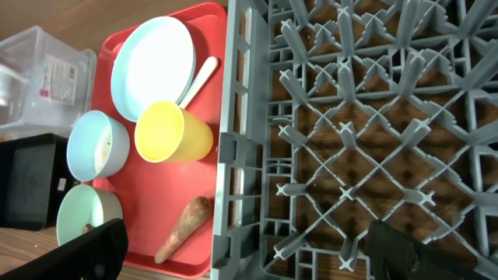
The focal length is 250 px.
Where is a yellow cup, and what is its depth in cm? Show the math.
Pixel: (189, 132)
Endpoints: (172, 103), (174, 160)
Span in pixels = √((174 - 172)² + (160 - 103)²) = 57 px
Actual span ≈ 6.8 cm
Distance = focal length · actual span / span in pixels = 250 · 6.8 / 57 = 29.8 cm
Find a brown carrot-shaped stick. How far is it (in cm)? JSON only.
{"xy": [198, 211], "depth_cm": 32.1}
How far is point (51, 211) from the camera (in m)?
0.453
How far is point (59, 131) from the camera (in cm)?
49.2
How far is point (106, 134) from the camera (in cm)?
45.9
